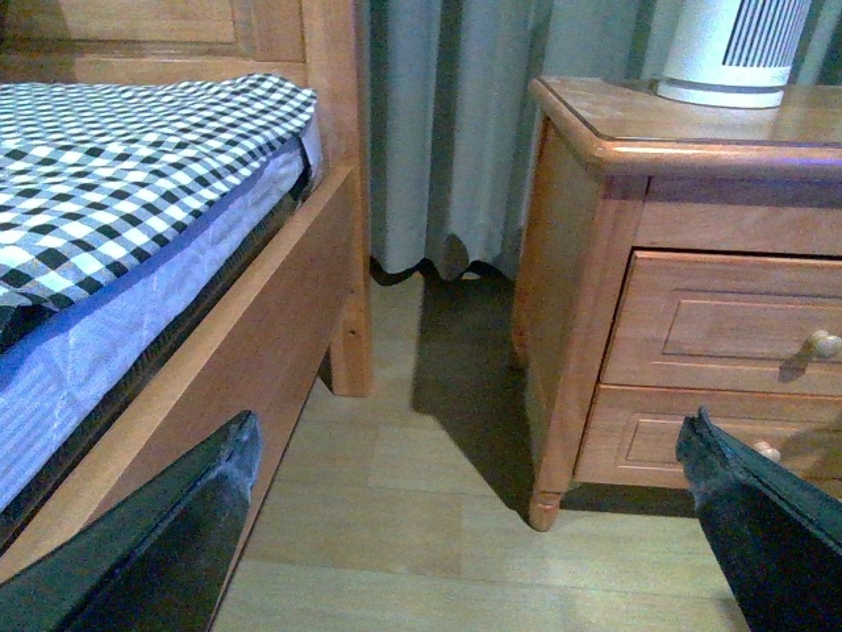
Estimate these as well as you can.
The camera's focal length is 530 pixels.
Must the jaws be moved left so they line up with the checked cover at x=119, y=158? yes
fingertips to the checked cover at x=119, y=158, forward component along the gripper's pointing direction only, in cm? Use a full sentence. The checked cover at x=119, y=158 lies ahead of the gripper tips, along the gripper axis, by 27.7cm.
In this picture, how far from the camera is the nightstand at x=579, y=262, in cm? Use a full sentence. The z-distance from the camera to the nightstand at x=579, y=262 is 47.7cm.
